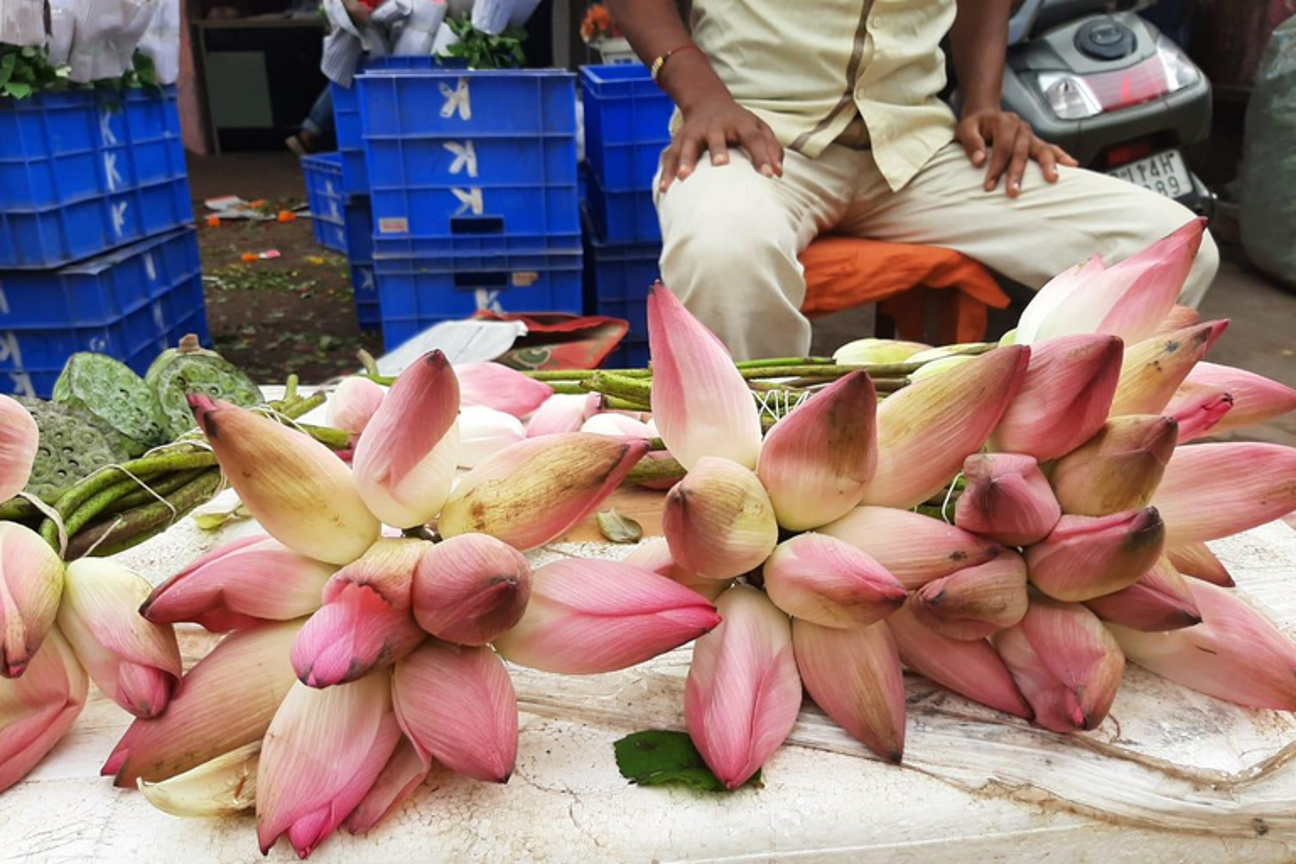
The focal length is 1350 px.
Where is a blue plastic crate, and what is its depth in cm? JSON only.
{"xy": [469, 292], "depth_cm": 228.6}
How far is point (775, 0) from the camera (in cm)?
180.5
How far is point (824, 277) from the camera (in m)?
1.863
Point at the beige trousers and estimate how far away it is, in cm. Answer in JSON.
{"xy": [854, 199], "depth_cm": 188.0}
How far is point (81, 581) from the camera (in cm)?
98.7
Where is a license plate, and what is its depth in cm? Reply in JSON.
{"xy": [1158, 174], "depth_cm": 234.2}
